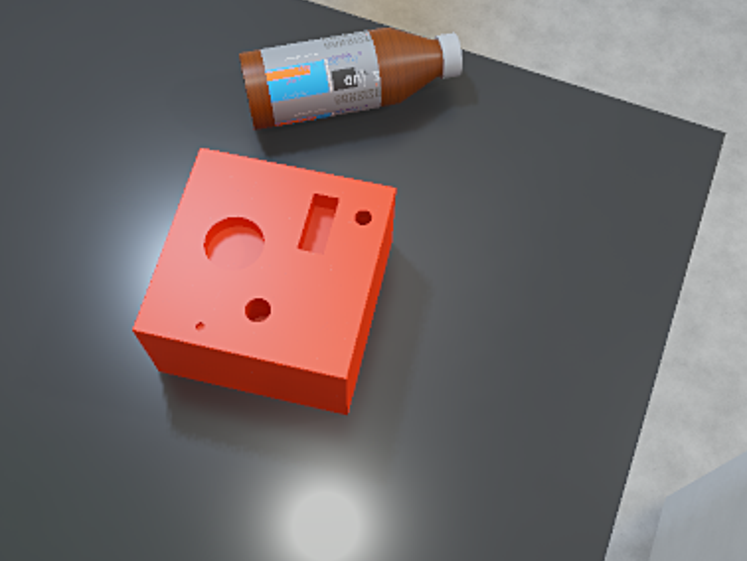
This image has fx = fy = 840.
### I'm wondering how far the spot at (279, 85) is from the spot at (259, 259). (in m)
0.146 metres

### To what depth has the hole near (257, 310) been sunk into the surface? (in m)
0.027 metres

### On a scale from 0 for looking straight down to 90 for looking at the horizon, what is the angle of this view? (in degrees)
26 deg

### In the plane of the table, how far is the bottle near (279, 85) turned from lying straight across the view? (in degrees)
13 deg

